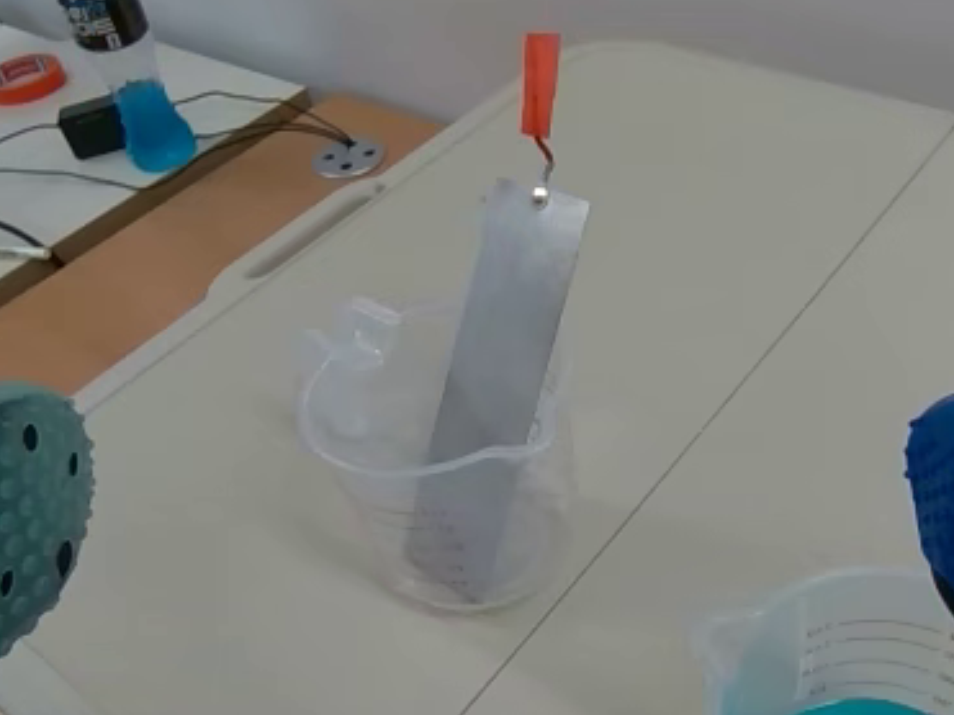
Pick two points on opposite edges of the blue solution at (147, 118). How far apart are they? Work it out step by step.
Real size ≈ 9.3 cm
Opposite edges: (129, 82), (173, 169)
Size in pixels = √((173 - 129)² + (169 - 82)²) = 97 px
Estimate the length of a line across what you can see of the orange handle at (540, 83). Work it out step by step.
Real size ≈ 3.3 cm
Opposite edges: (538, 137), (543, 35)
Size in pixels = √((543 - 538)² + (137 - 35)²) = 102 px
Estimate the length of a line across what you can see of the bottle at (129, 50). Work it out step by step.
Real size ≈ 6.4 cm
Opposite edges: (92, 66), (154, 40)
Size in pixels = √((154 - 92)² + (66 - 40)²) = 67 px
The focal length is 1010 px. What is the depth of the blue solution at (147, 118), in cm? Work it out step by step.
Distance from the camera = focal length × real size / size in pixels = 1010 × 9.3 / 97 = 96.8 cm
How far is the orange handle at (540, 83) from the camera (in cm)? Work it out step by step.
Distance from the camera = focal length × real size / size in pixels = 1010 × 3.3 / 102 = 32.7 cm
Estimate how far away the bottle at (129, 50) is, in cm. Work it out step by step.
Distance from the camera = focal length × real size / size in pixels = 1010 × 6.4 / 67 = 96.5 cm
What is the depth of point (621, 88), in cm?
64.3
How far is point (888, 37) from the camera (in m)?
0.73
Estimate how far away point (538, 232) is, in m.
0.35
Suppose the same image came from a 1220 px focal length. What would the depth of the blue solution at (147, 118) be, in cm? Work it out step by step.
Distance from the camera = focal length × real size / size in pixels = 1220 × 9.3 / 97 = 117.0 cm
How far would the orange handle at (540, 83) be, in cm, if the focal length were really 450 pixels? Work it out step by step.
Distance from the camera = focal length × real size / size in pixels = 450 × 3.3 / 102 = 14.6 cm
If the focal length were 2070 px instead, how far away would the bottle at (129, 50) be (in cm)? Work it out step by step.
Distance from the camera = focal length × real size / size in pixels = 2070 × 6.4 / 67 = 197.7 cm
